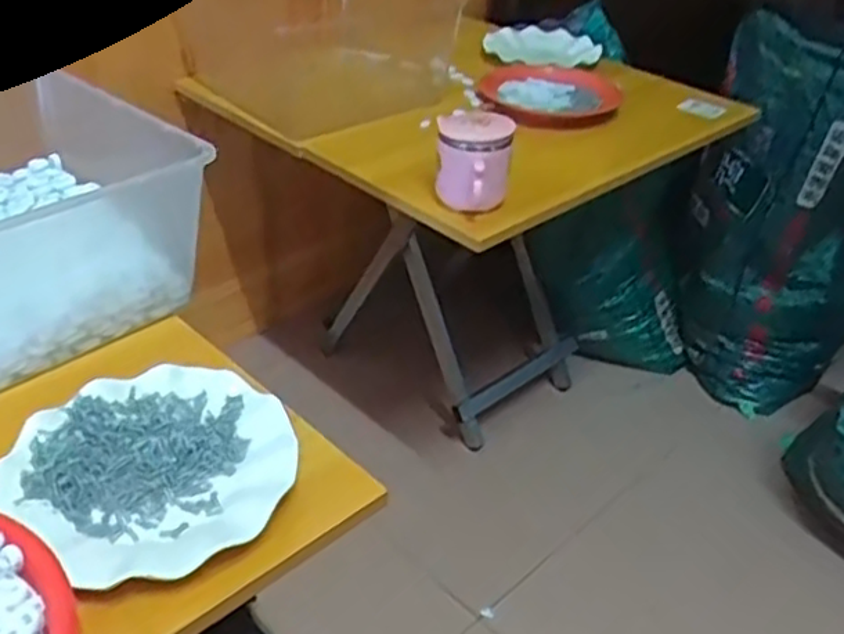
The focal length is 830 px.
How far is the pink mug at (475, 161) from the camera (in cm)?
87.4
